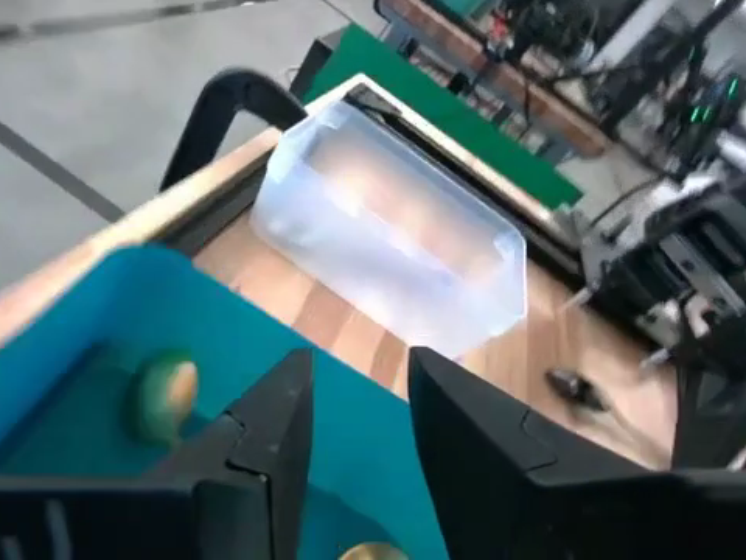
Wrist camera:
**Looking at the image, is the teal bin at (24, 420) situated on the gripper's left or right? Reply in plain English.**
Relative to my fingers, the teal bin at (24, 420) is on my left.

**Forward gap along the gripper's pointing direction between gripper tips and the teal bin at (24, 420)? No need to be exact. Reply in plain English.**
To be level with the teal bin at (24, 420), the gripper must still advance 6 cm.

